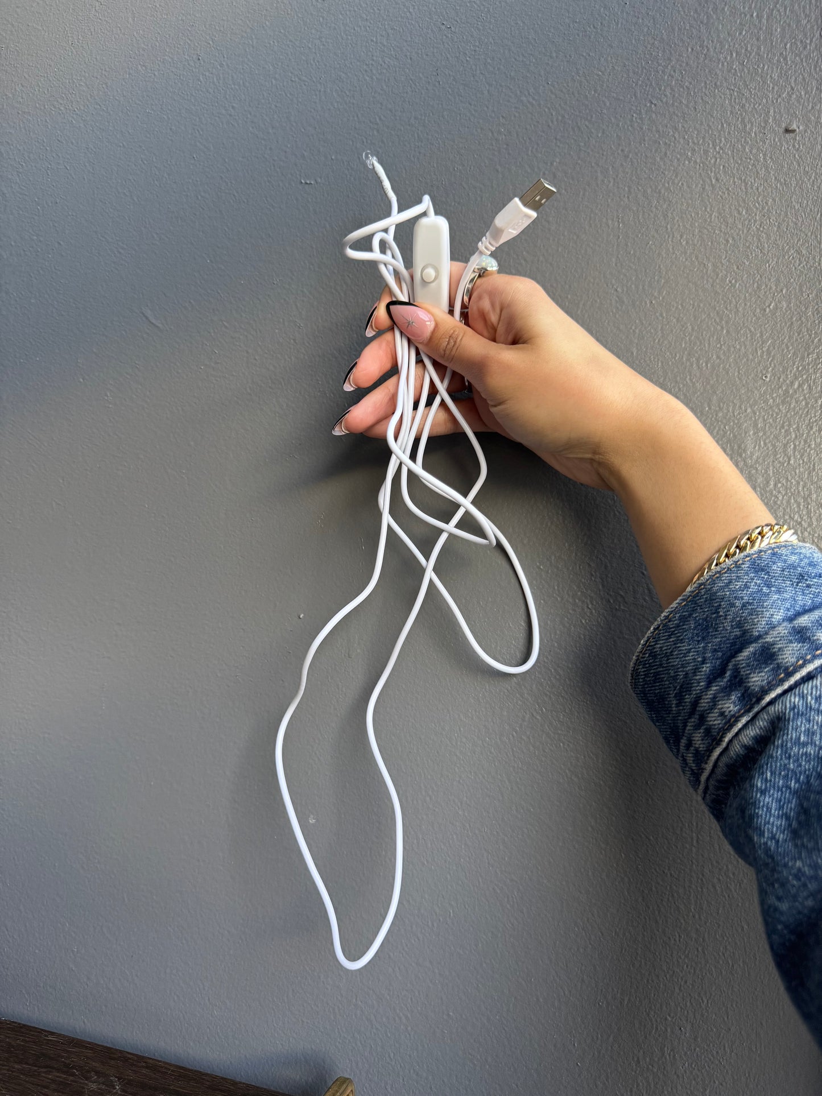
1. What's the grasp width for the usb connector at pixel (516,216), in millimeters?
13 mm
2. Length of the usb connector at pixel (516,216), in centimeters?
4.3 cm
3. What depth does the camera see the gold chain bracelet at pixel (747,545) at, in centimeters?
33.1 cm
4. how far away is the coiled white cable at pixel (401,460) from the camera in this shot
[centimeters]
38.4 cm
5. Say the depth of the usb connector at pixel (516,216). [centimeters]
35.1 cm
